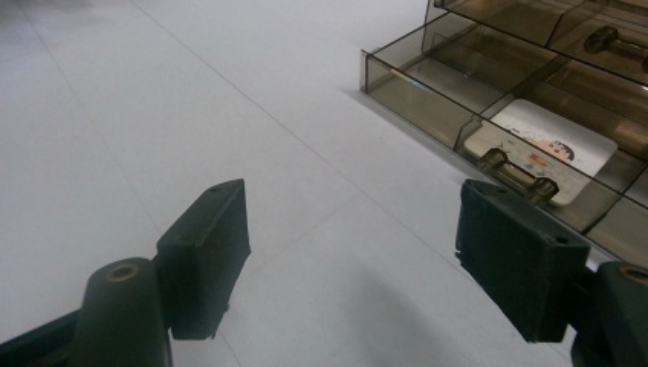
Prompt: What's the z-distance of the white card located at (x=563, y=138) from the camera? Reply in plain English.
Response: From the viewpoint of this photo, the white card located at (x=563, y=138) is 18.7 cm away.

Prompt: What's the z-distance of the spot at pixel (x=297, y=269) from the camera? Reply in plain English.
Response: From the viewpoint of this photo, the spot at pixel (x=297, y=269) is 15.0 cm away.

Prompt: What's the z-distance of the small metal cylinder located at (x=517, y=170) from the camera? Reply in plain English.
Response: From the viewpoint of this photo, the small metal cylinder located at (x=517, y=170) is 15.6 cm away.

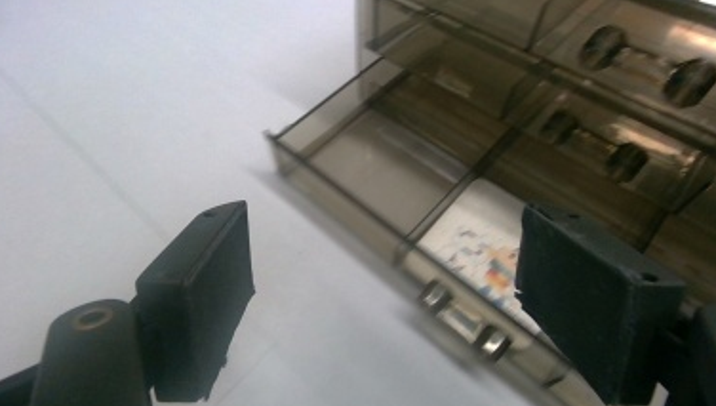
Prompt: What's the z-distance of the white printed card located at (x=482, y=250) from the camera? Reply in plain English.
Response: From the viewpoint of this photo, the white printed card located at (x=482, y=250) is 18.0 cm away.

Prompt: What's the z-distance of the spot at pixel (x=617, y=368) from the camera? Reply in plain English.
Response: From the viewpoint of this photo, the spot at pixel (x=617, y=368) is 7.0 cm away.

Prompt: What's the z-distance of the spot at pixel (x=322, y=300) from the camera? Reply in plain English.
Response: From the viewpoint of this photo, the spot at pixel (x=322, y=300) is 17.3 cm away.

